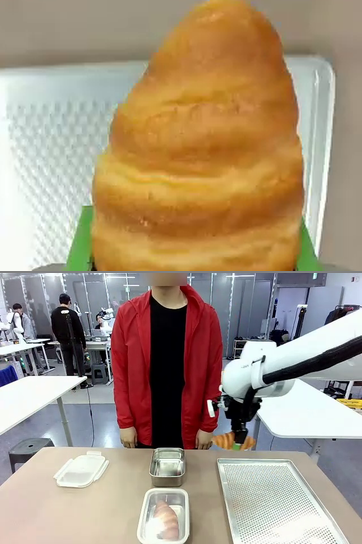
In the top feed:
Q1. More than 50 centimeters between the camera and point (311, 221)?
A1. no

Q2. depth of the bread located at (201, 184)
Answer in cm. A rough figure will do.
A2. Roughly 10 centimeters.

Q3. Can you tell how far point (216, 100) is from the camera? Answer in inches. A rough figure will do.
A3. Estimated at 4 inches.

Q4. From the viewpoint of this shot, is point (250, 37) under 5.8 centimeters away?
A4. no

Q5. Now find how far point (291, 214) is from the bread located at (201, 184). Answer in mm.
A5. Roughly 25 millimeters in a straight line.

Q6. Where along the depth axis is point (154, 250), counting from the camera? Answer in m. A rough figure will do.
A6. Roughly 0.11 meters from the viewpoint.

